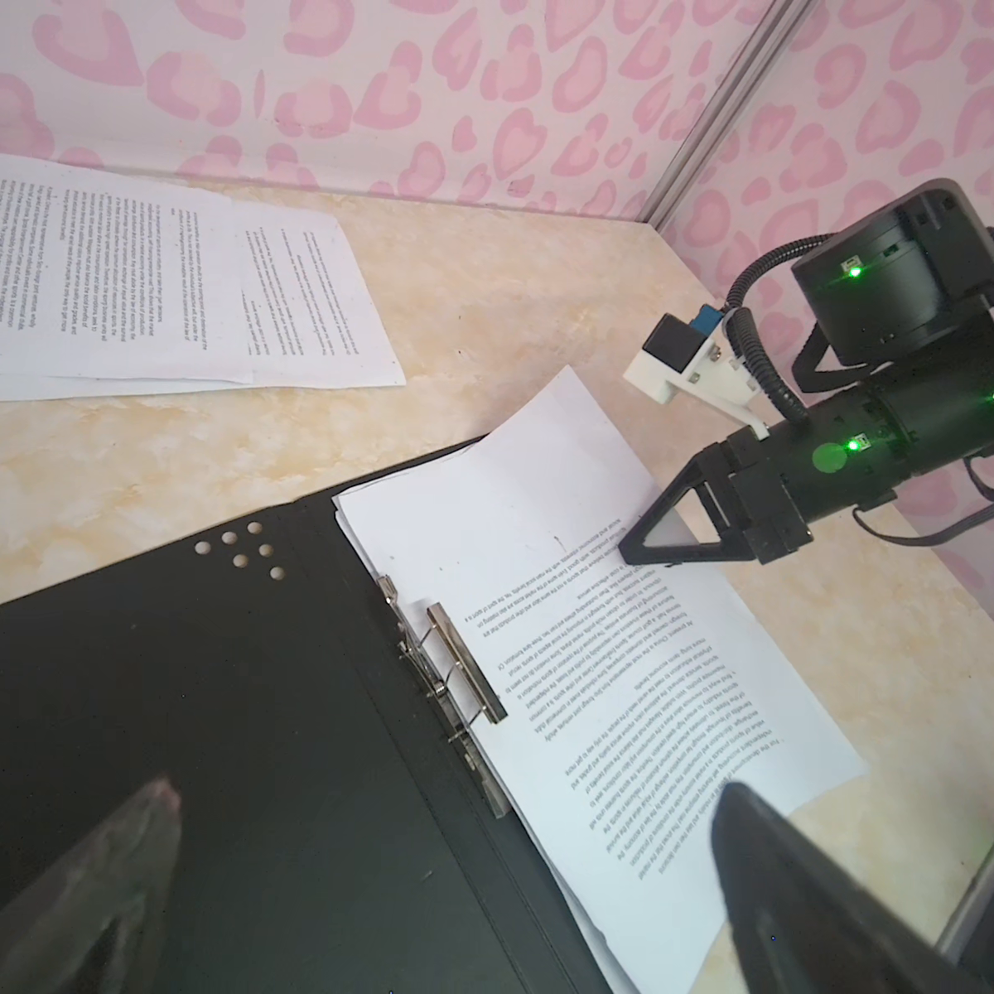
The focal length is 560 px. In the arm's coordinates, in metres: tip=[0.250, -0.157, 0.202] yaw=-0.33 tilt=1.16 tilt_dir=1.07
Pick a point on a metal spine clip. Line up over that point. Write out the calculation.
Metal spine clip: at (430, 677)
Where the gripper would land: (277, 908)
Gap right in the image ≈ 0.065 m
Gap up in the image ≈ 0.100 m
Image right, in the arm's axes = (cos(yaw), sin(yaw)) = (cos(-0.33), sin(-0.33)) = (0.946, -0.324)
Image up, in the arm's axes = (-sin(yaw), cos(yaw)) = (0.324, 0.946)
Move = gap right · image right + gap up · image up = 0.065 · (0.946, -0.324) + 0.100 · (0.324, 0.946) = (0.094, 0.074) m
Goal = tip + move = (0.250, -0.157) + (0.094, 0.074) = (0.344, -0.083) m
Distance to move = √(0.094² + 0.074²) = 0.120 m
Lined up before the move (within 0.02 m)? 0.120 ≥ 0.02, so no
